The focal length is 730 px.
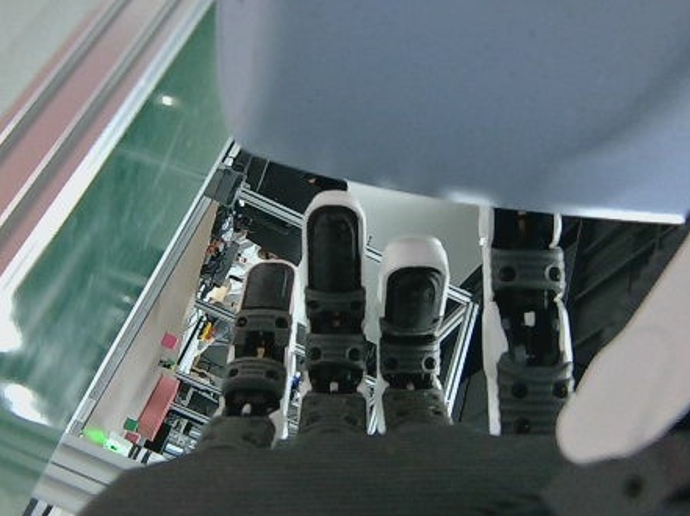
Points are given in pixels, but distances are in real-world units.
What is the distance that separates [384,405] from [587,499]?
13.2 cm

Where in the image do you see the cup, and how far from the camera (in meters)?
(507, 19), 0.105 meters

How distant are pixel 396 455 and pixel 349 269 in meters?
0.119

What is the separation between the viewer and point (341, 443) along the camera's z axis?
0.098 meters

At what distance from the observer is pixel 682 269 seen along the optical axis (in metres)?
0.077

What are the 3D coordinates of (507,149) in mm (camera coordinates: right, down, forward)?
(27, -18, 119)

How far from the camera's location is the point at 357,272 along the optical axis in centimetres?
21.3

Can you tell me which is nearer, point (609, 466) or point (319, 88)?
point (609, 466)

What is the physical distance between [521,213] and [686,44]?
0.071 m

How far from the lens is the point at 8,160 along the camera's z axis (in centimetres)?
29.5

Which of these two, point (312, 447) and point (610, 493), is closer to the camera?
point (610, 493)

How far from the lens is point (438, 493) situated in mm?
86

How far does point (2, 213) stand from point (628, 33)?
248 mm

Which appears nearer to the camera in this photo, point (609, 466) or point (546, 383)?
point (609, 466)

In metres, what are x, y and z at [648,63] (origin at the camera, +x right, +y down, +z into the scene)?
(0.045, -0.029, 0.108)

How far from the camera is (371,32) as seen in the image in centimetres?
10.8

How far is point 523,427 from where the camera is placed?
175 millimetres

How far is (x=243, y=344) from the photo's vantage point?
19.9 cm
